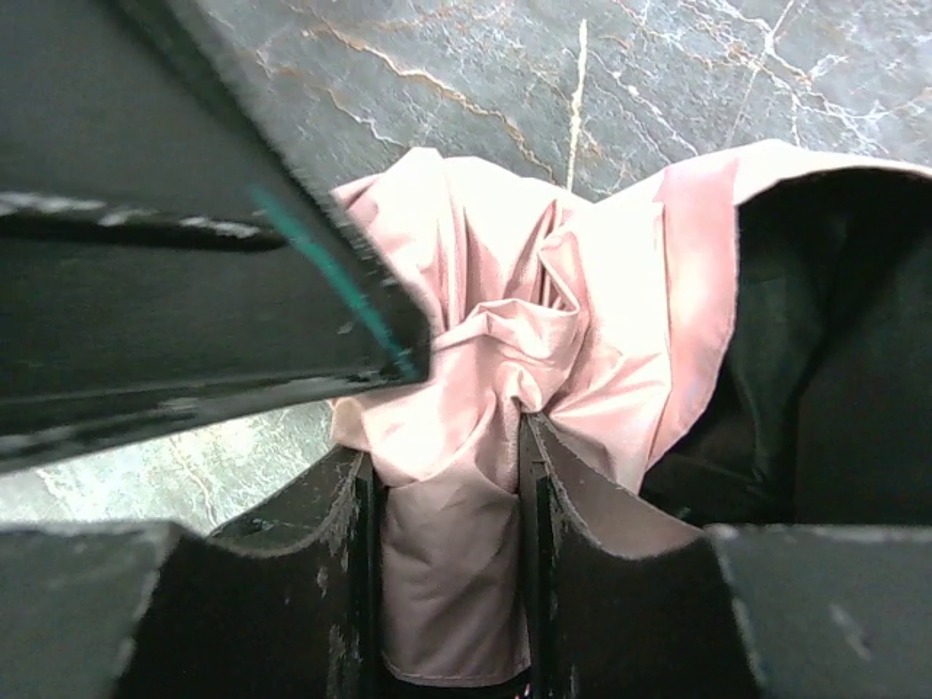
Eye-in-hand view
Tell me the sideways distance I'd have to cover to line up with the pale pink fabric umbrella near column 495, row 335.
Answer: 0.009 meters to the right
